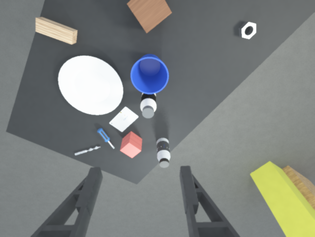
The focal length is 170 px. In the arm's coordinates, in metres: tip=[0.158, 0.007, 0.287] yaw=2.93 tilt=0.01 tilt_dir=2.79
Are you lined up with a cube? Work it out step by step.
Cube: pixel (149, 12)
Going straight down, the gripper lands at: (148, 58)
Gap right in the picture ~ 0.004 m
Gap up in the picture ~ 0.083 m
Picture right, in the arm's axes = (cos(yaw), sin(yaw)) = (cos(2.93), sin(2.93)) = (-0.978, 0.210)
Picture up, in the arm's axes = (-sin(yaw), cos(yaw)) = (-0.210, -0.978)
Move = gap right * picture right + gap up * picture up = 0.004 * (-0.978, 0.210) + 0.083 * (-0.210, -0.978) = (-0.021, -0.080) m
New position = tip + move = (0.158, 0.007) + (-0.021, -0.080) = (0.137, -0.073) m
Distance to move = sqrt((-0.021)**2 + (-0.080)**2) = 0.083 m
Lined up (within 0.02 m)? 0.083 >= 0.02, so no
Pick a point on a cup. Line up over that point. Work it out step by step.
Cup: pixel (149, 74)
Going straight down, the gripper lands at: (148, 58)
Gap right in the picture ~ 0.000 m
Gap up in the picture ~ -0.063 m
Picture right, in the arm's axes = (cos(yaw), sin(yaw)) = (cos(2.93), sin(2.93)) = (-0.978, 0.210)
Picture up, in the arm's axes = (-sin(yaw), cos(yaw)) = (-0.210, -0.978)
Move = gap right * picture right + gap up * picture up = 0.000 * (-0.978, 0.210) + (-0.063) * (-0.210, -0.978) = (0.013, 0.062) m
New position = tip + move = (0.158, 0.007) + (0.013, 0.062) = (0.171, 0.069) m
Distance to move = sqrt(0.013**2 + 0.062**2) = 0.063 m
Lined up before moving (within 0.02 m)? 0.063 >= 0.02, so no
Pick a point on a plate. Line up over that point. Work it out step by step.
Plate: pixel (90, 85)
Going straight down, the gripper lands at: (148, 58)
Gap right in the picture ~ -0.166 m
Gap up in the picture ~ -0.092 m
Picture right, in the arm's axes = (cos(yaw), sin(yaw)) = (cos(2.93), sin(2.93)) = (-0.978, 0.210)
Picture up, in the arm's axes = (-sin(yaw), cos(yaw)) = (-0.210, -0.978)
Move = gap right * picture right + gap up * picture up = -0.166 * (-0.978, 0.210) + (-0.092) * (-0.210, -0.978) = (0.182, 0.055) m
New position = tip + move = (0.158, 0.007) + (0.182, 0.055) = (0.340, 0.062) m
Distance to move = sqrt(0.182**2 + 0.055**2) = 0.190 m
Lined up before moving (within 0.02 m)? 0.190 >= 0.02, so no
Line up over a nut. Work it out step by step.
Nut: pixel (250, 32)
Going straight down, the gripper lands at: (148, 58)
Gap right in the picture ~ 0.247 m
Gap up in the picture ~ 0.042 m
Picture right, in the arm's axes = (cos(yaw), sin(yaw)) = (cos(2.93), sin(2.93)) = (-0.978, 0.210)
Picture up, in the arm's axes = (-sin(yaw), cos(yaw)) = (-0.210, -0.978)
Move = gap right * picture right + gap up * picture up = 0.247 * (-0.978, 0.210) + 0.042 * (-0.210, -0.978) = (-0.250, 0.011) m
New position = tip + move = (0.158, 0.007) + (-0.250, 0.011) = (-0.092, 0.018) m
Distance to move = sqrt((-0.250)**2 + 0.011**2) = 0.250 m
Lined up before moving (within 0.02 m)? 0.250 >= 0.02, so no
